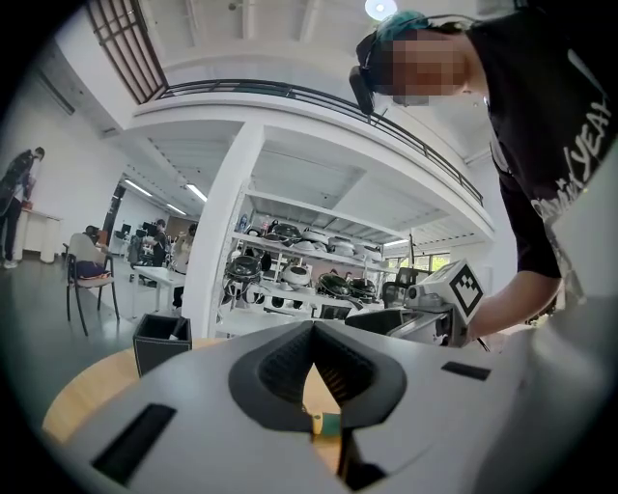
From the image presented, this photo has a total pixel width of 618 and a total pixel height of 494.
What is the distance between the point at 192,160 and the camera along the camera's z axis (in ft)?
7.050

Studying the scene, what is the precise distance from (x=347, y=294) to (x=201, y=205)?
5660mm

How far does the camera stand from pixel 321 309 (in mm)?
2025

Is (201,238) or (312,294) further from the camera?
(312,294)

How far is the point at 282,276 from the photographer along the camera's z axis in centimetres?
145.2

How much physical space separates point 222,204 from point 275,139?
1.011 m

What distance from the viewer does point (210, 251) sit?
103.1 cm

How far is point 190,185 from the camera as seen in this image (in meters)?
2.437

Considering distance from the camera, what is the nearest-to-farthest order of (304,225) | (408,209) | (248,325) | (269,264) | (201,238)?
(201,238) < (248,325) < (269,264) < (304,225) < (408,209)

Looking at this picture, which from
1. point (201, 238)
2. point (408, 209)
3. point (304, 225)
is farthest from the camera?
point (408, 209)

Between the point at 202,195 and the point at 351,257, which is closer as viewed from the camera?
the point at 351,257

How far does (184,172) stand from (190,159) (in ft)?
2.267

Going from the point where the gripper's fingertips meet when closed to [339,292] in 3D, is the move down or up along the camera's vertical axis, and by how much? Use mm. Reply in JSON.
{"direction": "down", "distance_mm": 398}

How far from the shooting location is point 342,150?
4.784ft

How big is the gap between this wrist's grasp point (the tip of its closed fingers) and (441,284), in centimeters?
18.3

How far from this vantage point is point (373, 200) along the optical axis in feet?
9.012

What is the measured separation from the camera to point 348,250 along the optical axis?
148.2 cm

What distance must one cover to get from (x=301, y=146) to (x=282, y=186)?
144.7cm

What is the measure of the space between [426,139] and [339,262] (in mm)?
3792

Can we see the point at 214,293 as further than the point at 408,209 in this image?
No

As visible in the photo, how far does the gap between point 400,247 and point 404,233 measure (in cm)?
233.8

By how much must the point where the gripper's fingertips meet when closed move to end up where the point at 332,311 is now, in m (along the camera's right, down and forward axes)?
(0.280, 0.808, 1.787)

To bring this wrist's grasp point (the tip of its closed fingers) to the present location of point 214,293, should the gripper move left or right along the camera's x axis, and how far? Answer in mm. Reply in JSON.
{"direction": "left", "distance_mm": 841}

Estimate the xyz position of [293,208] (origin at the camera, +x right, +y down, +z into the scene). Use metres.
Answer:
(-0.193, -0.414, 1.484)

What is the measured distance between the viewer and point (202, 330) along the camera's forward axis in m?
0.946

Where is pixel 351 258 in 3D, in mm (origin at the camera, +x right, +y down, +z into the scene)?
(398, 95, 1409)

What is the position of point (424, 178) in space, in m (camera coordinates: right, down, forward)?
(1.579, -0.977, 1.633)
